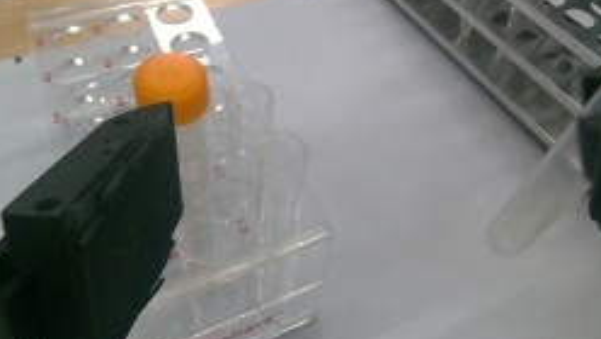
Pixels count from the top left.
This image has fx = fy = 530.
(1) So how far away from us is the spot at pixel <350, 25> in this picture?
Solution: approximately 14.3 inches
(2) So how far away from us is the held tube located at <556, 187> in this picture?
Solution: approximately 6.4 inches
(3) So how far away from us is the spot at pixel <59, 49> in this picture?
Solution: approximately 9.0 inches
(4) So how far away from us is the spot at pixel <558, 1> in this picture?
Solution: approximately 10.7 inches
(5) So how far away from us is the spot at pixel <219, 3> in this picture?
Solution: approximately 15.9 inches
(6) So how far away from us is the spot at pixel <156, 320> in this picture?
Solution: approximately 6.9 inches
